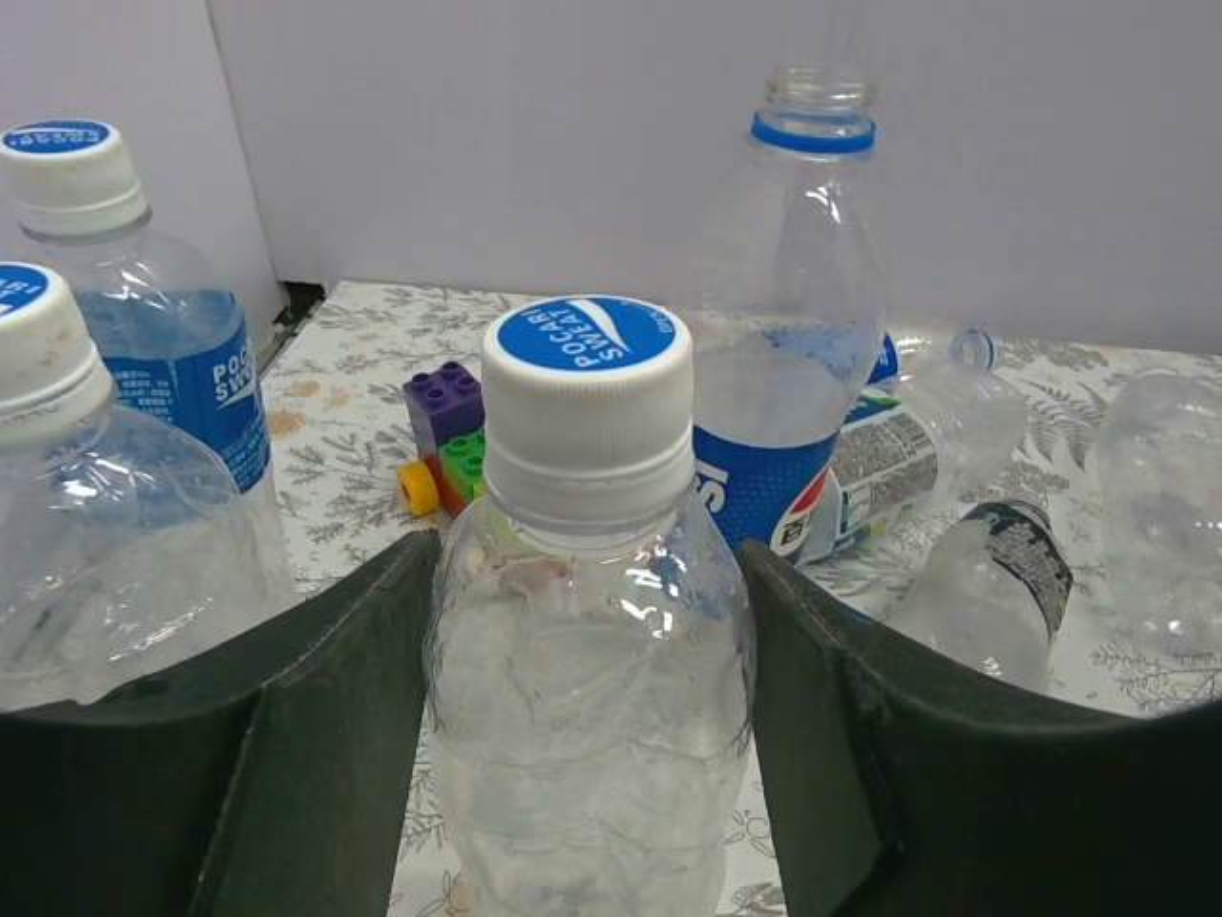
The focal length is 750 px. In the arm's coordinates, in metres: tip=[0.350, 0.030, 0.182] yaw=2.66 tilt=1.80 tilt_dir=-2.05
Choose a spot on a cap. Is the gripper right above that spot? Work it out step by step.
Cap: at (587, 373)
Spot straight below the gripper: (568, 910)
Offset right in the image ~ -0.003 m
Offset up in the image ~ -0.027 m, ignoring height (the point only appears above the landing spot because of the viewpoint)
Image right, in the arm's axes = (cos(yaw), sin(yaw)) = (cos(2.66), sin(2.66)) = (-0.886, 0.463)
Image up, in the arm's axes = (-sin(yaw), cos(yaw)) = (-0.463, -0.886)
Move = offset right * image right + offset up * image up = -0.003 * (-0.886, 0.463) + (-0.027) * (-0.463, -0.886) = (0.015, 0.023) m
Target = tip + move = (0.350, 0.030) + (0.015, 0.023) = (0.365, 0.053) m
Length of the move = sqrt(0.015**2 + 0.023**2) = 0.027 m
Lined up (within 0.02 m)? 0.027 >= 0.02, so no
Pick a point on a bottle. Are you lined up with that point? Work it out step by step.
Bottle: at (592, 640)
Spot straight below the gripper: (568, 910)
Offset right in the image ~ 0.000 m
Offset up in the image ~ -0.036 m, ignoring height (the point only appears above the landing spot because of the viewpoint)
Image right, in the arm's axes = (cos(yaw), sin(yaw)) = (cos(2.66), sin(2.66)) = (-0.886, 0.463)
Image up, in the arm's axes = (-sin(yaw), cos(yaw)) = (-0.463, -0.886)
Move = offset right * image right + offset up * image up = 0.000 * (-0.886, 0.463) + (-0.036) * (-0.463, -0.886) = (0.017, 0.032) m
Target = tip + move = (0.350, 0.030) + (0.017, 0.032) = (0.367, 0.062) m
Length of the move = sqrt(0.017**2 + 0.032**2) = 0.036 m
Lined up (within 0.02 m)? 0.036 >= 0.02, so no
